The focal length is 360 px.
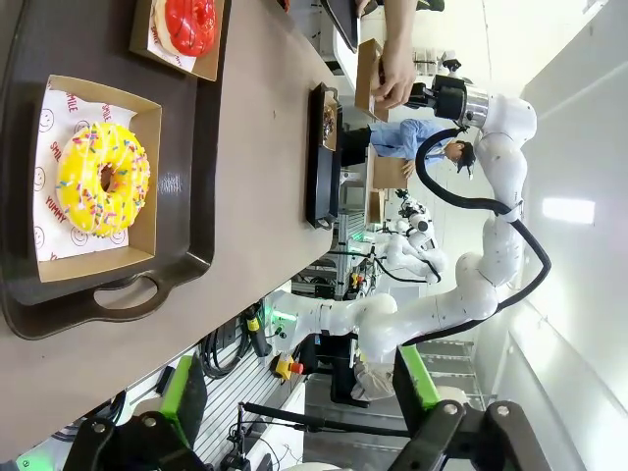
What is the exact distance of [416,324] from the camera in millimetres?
937

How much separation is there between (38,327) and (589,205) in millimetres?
3426

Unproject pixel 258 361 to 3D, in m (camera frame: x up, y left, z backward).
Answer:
(-0.366, 0.150, -1.050)

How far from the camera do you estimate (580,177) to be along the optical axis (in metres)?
2.53

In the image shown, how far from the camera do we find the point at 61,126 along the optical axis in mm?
217

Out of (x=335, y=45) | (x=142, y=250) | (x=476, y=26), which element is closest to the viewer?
(x=142, y=250)

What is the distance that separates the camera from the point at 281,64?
680 mm

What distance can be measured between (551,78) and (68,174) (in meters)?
4.28

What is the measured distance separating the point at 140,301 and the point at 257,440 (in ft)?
2.75

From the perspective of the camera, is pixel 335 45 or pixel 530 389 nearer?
pixel 335 45

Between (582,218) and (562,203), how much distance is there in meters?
0.41

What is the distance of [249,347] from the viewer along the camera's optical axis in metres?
0.98

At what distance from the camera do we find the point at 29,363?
0.21 meters

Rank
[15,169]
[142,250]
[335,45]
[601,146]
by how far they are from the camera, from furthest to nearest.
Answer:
1. [601,146]
2. [335,45]
3. [142,250]
4. [15,169]

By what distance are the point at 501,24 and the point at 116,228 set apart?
5245 millimetres

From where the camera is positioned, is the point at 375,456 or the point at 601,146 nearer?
the point at 601,146

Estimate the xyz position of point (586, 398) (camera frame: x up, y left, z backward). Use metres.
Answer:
(-1.244, -2.222, -2.007)

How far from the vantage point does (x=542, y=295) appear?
3.17m

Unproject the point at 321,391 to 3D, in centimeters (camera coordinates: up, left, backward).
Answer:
(-177.7, -16.8, -401.8)

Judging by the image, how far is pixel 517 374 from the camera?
3.47 meters

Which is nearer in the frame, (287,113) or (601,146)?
(287,113)

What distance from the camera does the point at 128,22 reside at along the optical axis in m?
0.27

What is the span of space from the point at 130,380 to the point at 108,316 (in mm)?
104
